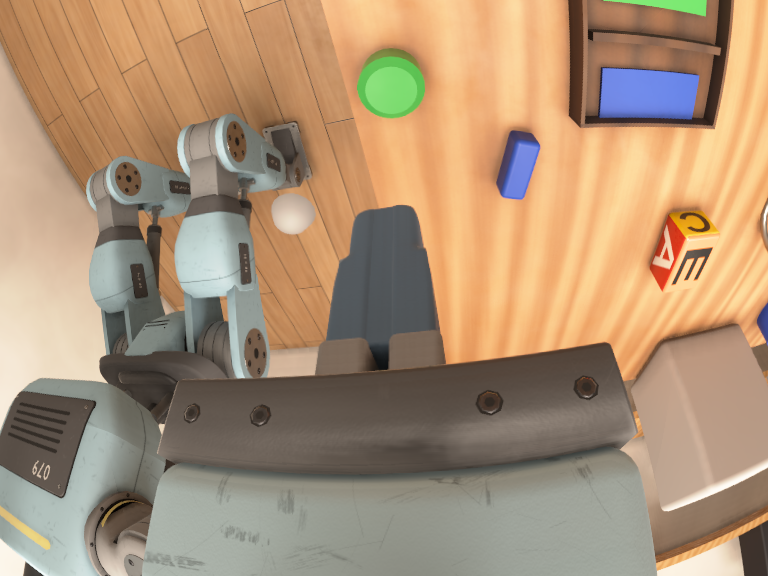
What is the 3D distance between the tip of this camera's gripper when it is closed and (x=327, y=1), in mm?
173

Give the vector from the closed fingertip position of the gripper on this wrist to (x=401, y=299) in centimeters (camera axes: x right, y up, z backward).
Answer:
(0.0, -1.6, 4.2)

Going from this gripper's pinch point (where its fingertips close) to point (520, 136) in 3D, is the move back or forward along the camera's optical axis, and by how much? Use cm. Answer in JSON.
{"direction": "forward", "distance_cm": 10.2}

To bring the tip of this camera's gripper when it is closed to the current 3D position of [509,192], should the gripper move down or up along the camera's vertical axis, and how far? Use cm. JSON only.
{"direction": "up", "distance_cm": 5.7}

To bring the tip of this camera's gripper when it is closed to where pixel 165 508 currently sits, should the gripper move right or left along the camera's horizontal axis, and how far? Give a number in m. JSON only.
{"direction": "left", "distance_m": 0.046}

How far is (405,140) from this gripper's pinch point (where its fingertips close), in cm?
15.5

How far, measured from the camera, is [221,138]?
2.144ft

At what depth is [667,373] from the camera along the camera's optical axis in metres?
0.418

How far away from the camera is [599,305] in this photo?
0.387 m

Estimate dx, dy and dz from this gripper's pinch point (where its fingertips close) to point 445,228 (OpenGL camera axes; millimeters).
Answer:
(49, 38, -183)

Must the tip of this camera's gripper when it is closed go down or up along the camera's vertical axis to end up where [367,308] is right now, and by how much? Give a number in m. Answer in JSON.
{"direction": "down", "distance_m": 0.018}

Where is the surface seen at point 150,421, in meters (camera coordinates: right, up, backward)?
(-0.355, -0.203, -0.465)

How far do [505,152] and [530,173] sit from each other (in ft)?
0.079

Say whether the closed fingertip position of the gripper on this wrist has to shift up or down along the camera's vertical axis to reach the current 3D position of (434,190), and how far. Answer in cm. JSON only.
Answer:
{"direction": "up", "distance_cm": 6.3}

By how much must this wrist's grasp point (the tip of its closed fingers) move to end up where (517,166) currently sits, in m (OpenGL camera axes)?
(0.090, 0.072, -0.111)

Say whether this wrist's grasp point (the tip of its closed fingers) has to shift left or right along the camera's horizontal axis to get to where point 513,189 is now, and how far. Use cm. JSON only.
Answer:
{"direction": "right", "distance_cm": 9.1}

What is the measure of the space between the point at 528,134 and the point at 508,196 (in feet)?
0.161

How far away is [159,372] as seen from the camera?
2.045 ft

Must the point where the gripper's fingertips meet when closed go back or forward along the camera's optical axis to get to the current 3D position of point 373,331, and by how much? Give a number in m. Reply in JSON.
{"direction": "back", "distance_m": 0.046}

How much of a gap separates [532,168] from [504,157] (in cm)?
2.3
